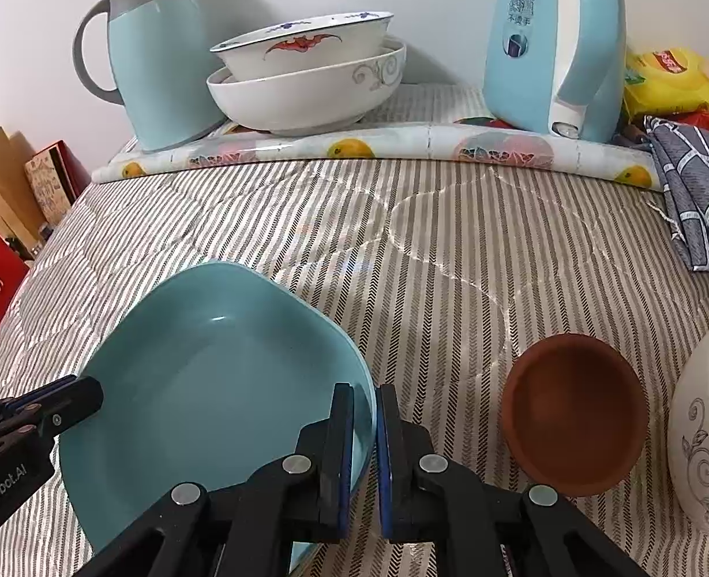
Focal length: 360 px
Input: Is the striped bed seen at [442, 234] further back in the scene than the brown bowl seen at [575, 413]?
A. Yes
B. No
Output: A
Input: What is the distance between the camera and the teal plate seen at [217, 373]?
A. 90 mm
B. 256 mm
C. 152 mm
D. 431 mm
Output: C
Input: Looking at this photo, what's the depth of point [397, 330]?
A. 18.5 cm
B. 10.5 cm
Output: A
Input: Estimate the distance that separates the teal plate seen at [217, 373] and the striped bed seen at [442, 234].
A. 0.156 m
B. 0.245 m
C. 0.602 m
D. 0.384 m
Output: A
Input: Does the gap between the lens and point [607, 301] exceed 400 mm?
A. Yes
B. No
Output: B
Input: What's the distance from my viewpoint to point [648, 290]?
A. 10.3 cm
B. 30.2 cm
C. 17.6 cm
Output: C
